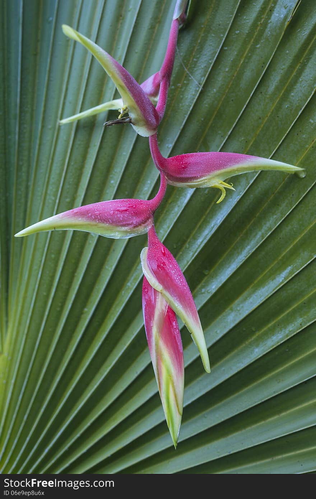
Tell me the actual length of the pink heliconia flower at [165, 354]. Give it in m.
0.115
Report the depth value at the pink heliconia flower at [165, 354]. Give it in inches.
12.2
